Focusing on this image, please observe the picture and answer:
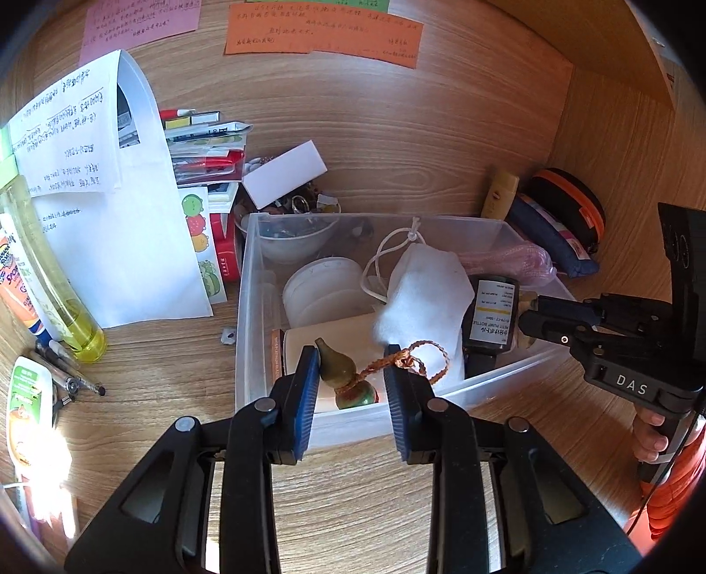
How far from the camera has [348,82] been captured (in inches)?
9.11

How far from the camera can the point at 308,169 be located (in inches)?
8.64

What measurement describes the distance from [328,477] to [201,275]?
183 mm

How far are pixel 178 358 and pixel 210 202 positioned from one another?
12.6cm

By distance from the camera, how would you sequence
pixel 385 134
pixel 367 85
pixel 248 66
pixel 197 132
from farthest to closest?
pixel 385 134
pixel 367 85
pixel 248 66
pixel 197 132

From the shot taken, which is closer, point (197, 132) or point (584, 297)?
point (197, 132)

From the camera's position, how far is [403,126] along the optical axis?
0.284 metres

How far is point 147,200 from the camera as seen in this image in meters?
0.131

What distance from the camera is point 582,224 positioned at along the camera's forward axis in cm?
28.8

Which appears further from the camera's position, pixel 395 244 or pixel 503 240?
pixel 503 240

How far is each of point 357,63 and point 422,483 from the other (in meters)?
0.375

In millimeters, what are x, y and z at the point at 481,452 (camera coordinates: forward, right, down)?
(62, 37, 48)

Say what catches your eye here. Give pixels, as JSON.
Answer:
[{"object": "clear bin", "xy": [247, 309]}]

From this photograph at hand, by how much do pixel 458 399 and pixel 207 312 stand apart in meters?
0.205

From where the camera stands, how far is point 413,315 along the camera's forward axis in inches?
4.93

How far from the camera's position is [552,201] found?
329 millimetres

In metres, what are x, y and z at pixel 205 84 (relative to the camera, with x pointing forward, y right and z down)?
(0.182, -0.146, -0.199)

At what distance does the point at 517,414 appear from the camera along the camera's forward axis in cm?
17.6
